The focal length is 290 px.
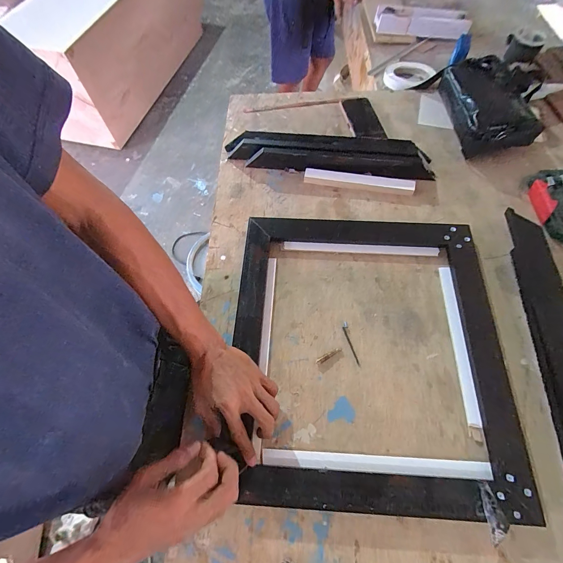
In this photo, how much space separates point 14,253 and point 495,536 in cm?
57.5

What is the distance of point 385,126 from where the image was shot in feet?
2.357

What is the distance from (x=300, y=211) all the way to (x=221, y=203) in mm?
168

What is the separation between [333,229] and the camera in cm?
56.2

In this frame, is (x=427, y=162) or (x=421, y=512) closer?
(x=421, y=512)

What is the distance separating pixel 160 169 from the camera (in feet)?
5.760

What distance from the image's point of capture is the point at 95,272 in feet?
0.947

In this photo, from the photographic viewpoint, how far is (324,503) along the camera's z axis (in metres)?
0.379

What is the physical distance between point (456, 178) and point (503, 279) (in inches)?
9.03

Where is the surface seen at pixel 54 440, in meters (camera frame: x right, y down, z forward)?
(-0.195, 0.137, 0.253)

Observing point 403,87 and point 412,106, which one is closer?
point 412,106

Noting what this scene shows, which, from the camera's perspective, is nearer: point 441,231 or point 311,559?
point 311,559

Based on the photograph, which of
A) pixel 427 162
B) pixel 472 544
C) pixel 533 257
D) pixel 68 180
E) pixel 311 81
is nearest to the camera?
pixel 68 180

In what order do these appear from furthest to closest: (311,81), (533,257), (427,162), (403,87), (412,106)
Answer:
(311,81), (403,87), (412,106), (427,162), (533,257)

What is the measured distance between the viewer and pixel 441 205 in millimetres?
579

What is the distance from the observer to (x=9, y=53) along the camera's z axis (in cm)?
23.3

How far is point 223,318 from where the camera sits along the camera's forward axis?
1.685ft

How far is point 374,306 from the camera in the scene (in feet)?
1.673

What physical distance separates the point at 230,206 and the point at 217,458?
453mm

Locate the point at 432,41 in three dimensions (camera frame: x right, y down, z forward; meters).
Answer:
(0.413, -0.658, 0.809)

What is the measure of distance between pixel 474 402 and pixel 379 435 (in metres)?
0.151

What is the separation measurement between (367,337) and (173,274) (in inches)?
12.49

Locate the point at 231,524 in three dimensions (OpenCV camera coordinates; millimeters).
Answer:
(-67, 321, 390)
